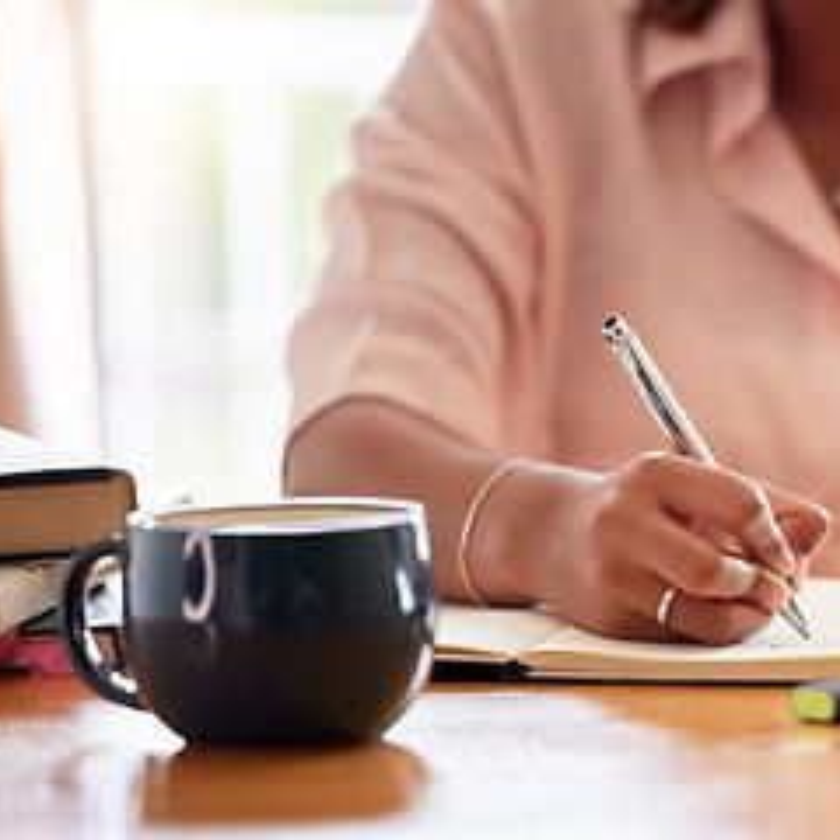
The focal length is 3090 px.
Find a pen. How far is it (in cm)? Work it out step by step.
Pixel: (673, 421)
Edges: (610, 316), (806, 638)
Apparent size = √((806 - 610)² + (638 - 316)²) = 377 px
True size ≈ 15.0 cm
Distance = focal length × true size / apparent size = 3090 × 15.0 / 377 = 122.9 cm
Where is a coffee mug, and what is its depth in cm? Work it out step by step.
Pixel: (260, 617)
Edges: (61, 624), (435, 610)
Apparent size = √((435 - 61)² + (624 - 610)²) = 374 px
True size ≈ 12.4 cm
Distance = focal length × true size / apparent size = 3090 × 12.4 / 374 = 102.4 cm
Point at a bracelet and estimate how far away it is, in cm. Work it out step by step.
Pixel: (470, 530)
Edges: (470, 596), (505, 463)
Apparent size = √((505 - 470)² + (596 - 463)²) = 138 px
True size ≈ 6.0 cm
Distance = focal length × true size / apparent size = 3090 × 6.0 / 138 = 134.3 cm
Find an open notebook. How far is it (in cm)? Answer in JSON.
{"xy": [768, 656], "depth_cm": 118.0}
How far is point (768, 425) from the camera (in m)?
1.852
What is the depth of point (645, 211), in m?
1.870
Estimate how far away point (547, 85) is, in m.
1.878
